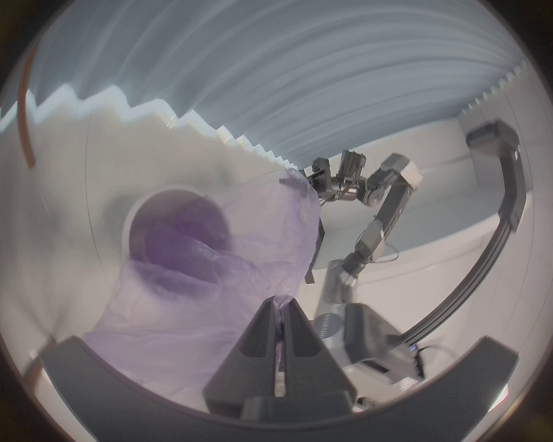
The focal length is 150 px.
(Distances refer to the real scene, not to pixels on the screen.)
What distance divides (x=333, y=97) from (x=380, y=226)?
80.0 cm

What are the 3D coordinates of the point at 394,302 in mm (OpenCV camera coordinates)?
(1717, 1182, 1656)

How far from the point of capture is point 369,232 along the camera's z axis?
479 millimetres

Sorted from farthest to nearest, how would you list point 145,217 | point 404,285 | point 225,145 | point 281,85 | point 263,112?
point 404,285 → point 225,145 → point 263,112 → point 281,85 → point 145,217

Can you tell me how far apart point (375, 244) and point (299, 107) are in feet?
2.759

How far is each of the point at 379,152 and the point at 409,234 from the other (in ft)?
3.936

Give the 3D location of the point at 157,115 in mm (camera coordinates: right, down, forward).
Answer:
(-517, -459, 446)

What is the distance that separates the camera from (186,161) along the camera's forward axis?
56.0 cm

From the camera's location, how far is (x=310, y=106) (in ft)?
2.464

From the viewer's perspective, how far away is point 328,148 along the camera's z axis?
58.53 inches

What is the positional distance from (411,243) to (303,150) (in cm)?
129.9

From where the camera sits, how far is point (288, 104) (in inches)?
25.47

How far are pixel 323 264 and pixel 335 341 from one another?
45.29 inches

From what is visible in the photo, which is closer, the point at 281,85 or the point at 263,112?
the point at 281,85

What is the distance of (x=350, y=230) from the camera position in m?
1.983

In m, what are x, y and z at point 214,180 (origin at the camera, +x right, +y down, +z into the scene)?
(-0.304, -0.201, 0.679)

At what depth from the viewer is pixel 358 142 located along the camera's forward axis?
1.513 m

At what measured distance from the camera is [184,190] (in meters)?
0.248

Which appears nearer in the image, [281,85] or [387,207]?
[387,207]

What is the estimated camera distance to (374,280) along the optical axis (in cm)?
177.9

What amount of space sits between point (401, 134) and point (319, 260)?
1.983m

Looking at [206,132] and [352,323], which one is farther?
[206,132]

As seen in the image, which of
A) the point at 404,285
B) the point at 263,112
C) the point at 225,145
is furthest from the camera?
the point at 404,285
